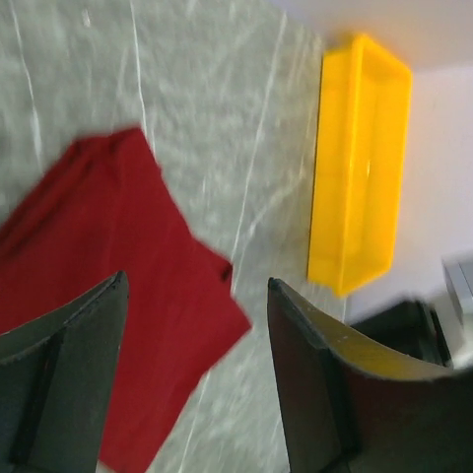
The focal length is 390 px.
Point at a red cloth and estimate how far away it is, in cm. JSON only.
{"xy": [101, 216], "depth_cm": 30.0}
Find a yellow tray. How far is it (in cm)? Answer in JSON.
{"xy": [368, 148], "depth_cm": 72.9}
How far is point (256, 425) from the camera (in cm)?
57.0
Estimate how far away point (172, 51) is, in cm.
35.7
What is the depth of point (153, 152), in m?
0.357
